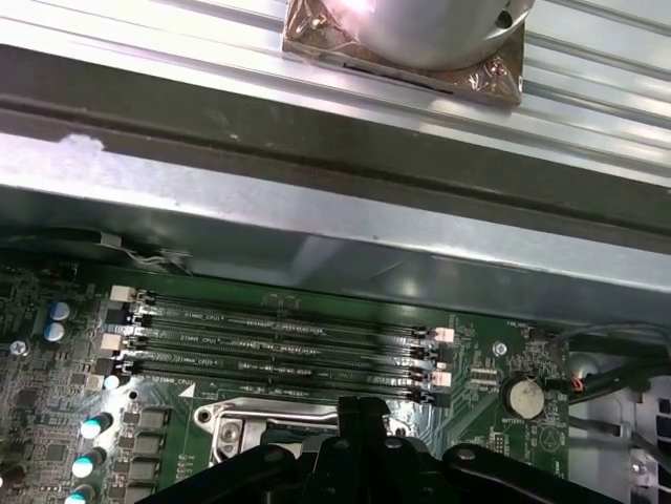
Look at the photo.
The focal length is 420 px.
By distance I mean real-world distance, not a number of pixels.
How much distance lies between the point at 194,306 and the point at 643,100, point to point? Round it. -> They're about 0.35 m apart.
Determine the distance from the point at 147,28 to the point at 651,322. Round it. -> roughly 0.30 m
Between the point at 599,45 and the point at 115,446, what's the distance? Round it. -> I get 0.40 m.
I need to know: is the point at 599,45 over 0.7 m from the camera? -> No
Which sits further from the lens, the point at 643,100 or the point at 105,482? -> The point at 643,100 is farther.
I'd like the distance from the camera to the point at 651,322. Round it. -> 0.19 m from the camera.
